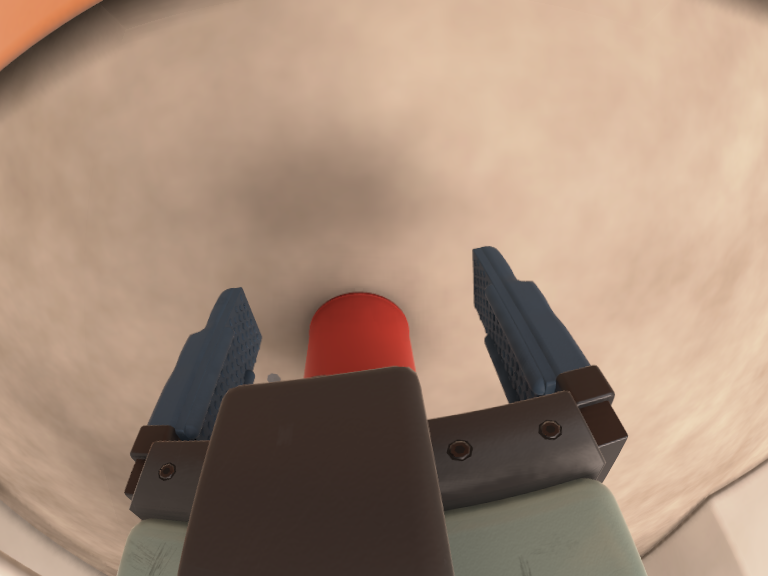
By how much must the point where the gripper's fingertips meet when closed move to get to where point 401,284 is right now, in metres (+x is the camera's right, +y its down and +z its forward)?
(0.021, -0.005, 0.095)

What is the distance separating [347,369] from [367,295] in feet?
0.229

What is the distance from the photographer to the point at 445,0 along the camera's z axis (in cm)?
16.1

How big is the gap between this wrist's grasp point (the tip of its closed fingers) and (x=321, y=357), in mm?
67

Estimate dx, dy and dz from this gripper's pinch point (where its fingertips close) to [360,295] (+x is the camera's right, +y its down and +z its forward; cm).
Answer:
(-0.6, 0.2, 9.3)

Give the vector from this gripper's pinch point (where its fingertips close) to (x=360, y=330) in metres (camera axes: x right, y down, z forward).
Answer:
(-0.004, 0.021, 0.062)

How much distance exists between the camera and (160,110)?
17.9 centimetres

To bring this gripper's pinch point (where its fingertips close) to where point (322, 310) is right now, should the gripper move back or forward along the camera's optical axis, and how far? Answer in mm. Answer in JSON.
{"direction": "forward", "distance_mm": 94}

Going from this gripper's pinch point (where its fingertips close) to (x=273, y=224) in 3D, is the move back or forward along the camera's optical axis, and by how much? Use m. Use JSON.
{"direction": "forward", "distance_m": 0.066}

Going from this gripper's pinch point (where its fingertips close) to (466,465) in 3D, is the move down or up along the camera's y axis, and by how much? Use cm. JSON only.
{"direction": "down", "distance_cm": 2.8}

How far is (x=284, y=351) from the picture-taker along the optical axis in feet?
0.911

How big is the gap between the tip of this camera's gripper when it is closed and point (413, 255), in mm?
92

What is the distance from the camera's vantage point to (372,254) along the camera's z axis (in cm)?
24.0

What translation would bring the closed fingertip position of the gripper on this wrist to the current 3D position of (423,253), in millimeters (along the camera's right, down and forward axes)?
(35, -25, 84)

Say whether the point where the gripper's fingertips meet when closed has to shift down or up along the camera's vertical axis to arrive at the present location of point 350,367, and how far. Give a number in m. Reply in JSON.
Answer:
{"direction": "down", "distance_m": 0.038}

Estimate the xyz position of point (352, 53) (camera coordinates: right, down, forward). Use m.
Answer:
(-0.017, -0.123, 0.175)

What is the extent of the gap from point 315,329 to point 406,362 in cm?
6.5

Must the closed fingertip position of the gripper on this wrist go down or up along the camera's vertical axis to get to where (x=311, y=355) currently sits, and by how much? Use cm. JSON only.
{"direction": "down", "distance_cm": 3.7}

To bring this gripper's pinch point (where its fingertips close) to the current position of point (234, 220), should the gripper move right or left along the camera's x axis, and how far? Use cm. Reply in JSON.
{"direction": "left", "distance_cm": 8.2}

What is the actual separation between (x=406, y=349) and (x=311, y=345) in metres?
0.058
